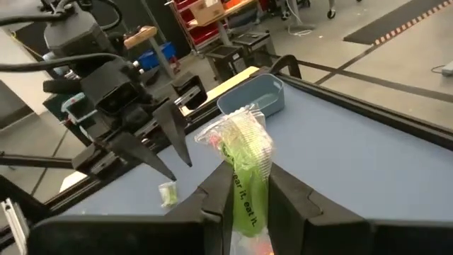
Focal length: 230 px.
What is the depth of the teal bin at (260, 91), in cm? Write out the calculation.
Physical size ≈ 15.1 cm
Edge pixels: (223, 95), (283, 95)
Apparent size = 283 - 223 = 60 px
Distance = focal length * physical size / apparent size = 230 * 15.1 / 60 = 57.9 cm
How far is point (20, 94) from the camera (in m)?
4.14
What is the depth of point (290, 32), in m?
3.55
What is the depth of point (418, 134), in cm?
34.5
